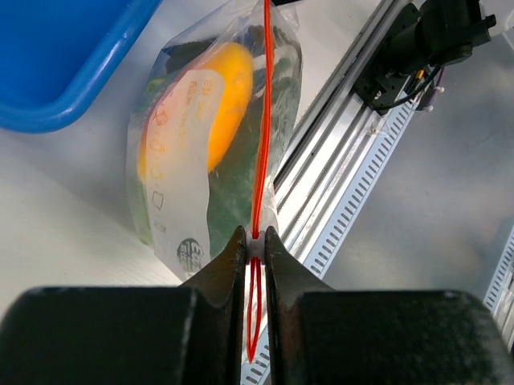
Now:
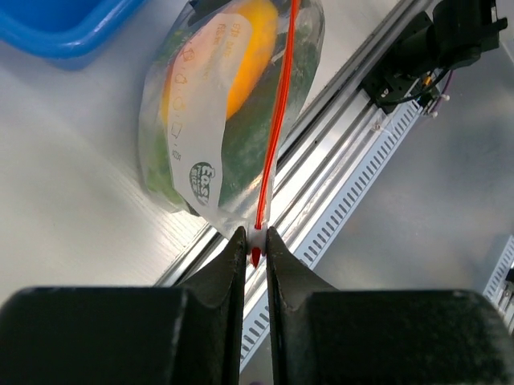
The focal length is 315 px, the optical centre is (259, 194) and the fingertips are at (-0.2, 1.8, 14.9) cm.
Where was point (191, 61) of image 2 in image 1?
[164, 125]
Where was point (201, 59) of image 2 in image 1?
[175, 123]
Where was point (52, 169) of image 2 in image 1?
[49, 227]
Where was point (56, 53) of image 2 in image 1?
[45, 127]
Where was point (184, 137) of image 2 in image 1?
[167, 209]
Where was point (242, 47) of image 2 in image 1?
[215, 104]
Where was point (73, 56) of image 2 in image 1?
[60, 127]
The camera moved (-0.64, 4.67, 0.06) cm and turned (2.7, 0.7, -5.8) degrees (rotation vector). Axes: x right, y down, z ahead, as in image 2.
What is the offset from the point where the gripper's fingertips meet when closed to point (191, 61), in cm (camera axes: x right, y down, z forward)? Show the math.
Match in image 1: (164, 125)
Lens distortion: small
With the camera's turn undone = (164, 125) rotated by (-2.7, -0.7, 5.8) degrees = (167, 131)
Disparity in y = 131 - 61 = 70 px
Pixels from centre = 131 - 194 = -63 px
Depth = (focal length · move down - pixels from centre · move ahead) / disparity = (315 · 4.67 - (-63) · 0.06) / 70 = (1471.05 - (-3.78)) / 70 = 1474.83 / 70 = 21.1 cm
Right of the camera = (x - centre x) · depth / focal length = (191 - 259) · 21.1 / 315 = -4.6 cm
Down from the camera = (y - centre y) · depth / focal length = (61 - 194) · 21.1 / 315 = -8.9 cm
From the fingertips = (right, down, depth) - fingertips = (-4.6, -8.9, 21.1) - (-0.2, 1.8, 14.9) = (-4.4, -10.7, 6.2) cm
Between the fingers? no
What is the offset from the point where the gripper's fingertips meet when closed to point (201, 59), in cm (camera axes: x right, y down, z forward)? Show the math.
Match in image 1: (175, 123)
Lens distortion: small
With the camera's turn undone = (175, 123) rotated by (-2.7, -0.7, 5.8) degrees = (179, 130)
Disparity in y = 130 - 59 = 71 px
Pixels from centre = 130 - 194 = -64 px
Depth = (focal length · move down - pixels from centre · move ahead) / disparity = (315 · 4.67 - (-64) · 0.06) / 71 = (1471.05 - (-3.84)) / 71 = 1474.89 / 71 = 20.8 cm
Right of the camera = (x - centre x) · depth / focal length = (201 - 259) · 20.8 / 315 = -3.8 cm
Down from the camera = (y - centre y) · depth / focal length = (59 - 194) · 20.8 / 315 = -8.9 cm
From the fingertips = (right, down, depth) - fingertips = (-3.8, -8.9, 20.8) - (-0.2, 1.8, 14.9) = (-3.6, -10.7, 5.9) cm
Between the fingers? no
